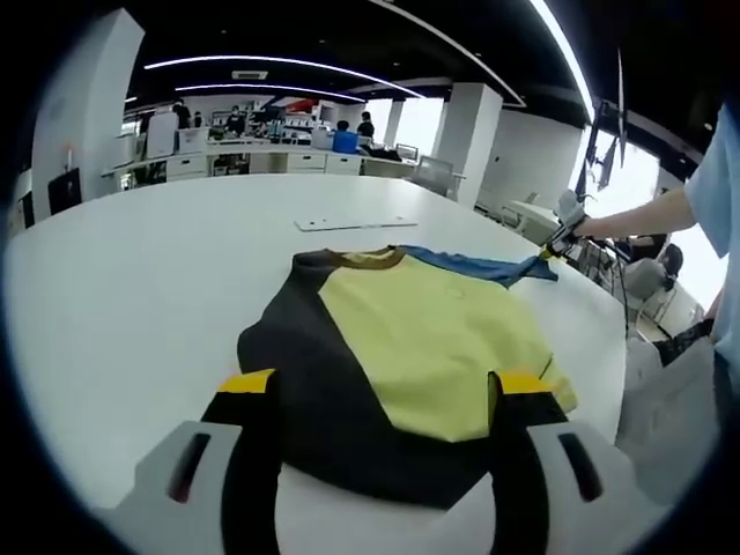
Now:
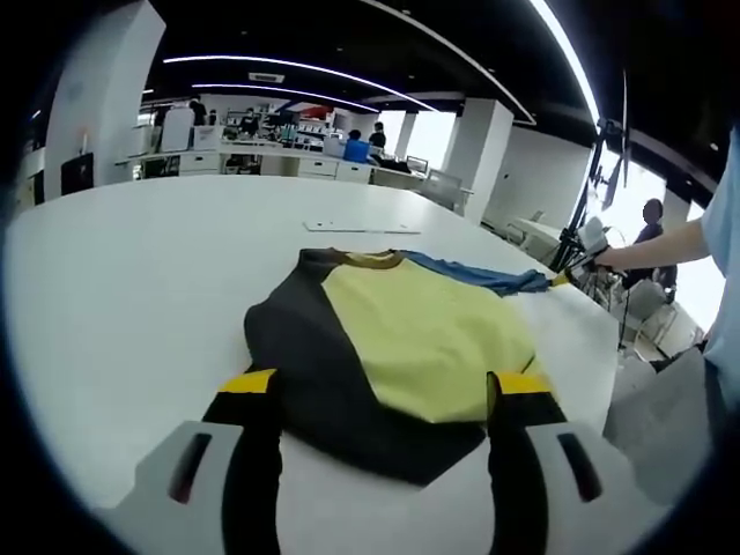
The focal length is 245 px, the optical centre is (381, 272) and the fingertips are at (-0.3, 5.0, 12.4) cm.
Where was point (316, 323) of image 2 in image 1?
[315, 338]
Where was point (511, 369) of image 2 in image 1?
[529, 375]
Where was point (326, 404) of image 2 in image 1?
[335, 433]
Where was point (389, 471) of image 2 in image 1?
[404, 498]
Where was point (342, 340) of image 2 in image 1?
[346, 356]
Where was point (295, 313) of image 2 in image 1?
[292, 329]
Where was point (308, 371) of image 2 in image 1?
[311, 394]
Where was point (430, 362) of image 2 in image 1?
[443, 373]
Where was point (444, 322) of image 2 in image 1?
[453, 324]
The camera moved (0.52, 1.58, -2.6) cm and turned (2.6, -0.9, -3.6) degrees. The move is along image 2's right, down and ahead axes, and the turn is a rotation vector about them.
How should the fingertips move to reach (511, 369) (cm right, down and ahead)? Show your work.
Match in image 1: (529, 375)
Lens distortion: too large to triangulate
Depth by eye ≈ 19.4 cm
Right of the camera ≈ 12.3 cm
Down from the camera ≈ 9.2 cm
From the fingertips = (right, down, depth) - fingertips = (12.3, 9.2, 19.4) - (-0.3, 5.0, 12.4) = (12.6, 4.2, 7.0) cm
Would closing now pinch that exact spot? no
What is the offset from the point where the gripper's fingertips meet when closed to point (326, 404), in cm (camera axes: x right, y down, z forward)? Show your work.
Match in image 1: (335, 433)
Lens distortion: too large to triangulate
Depth by eye ≈ 15.4 cm
Right of the camera ≈ -3.9 cm
Down from the camera ≈ 9.5 cm
From the fingertips = (right, down, depth) - fingertips = (-3.9, 9.5, 15.4) - (-0.3, 5.0, 12.4) = (-3.6, 4.5, 3.0) cm
Would closing now pinch that exact spot? no
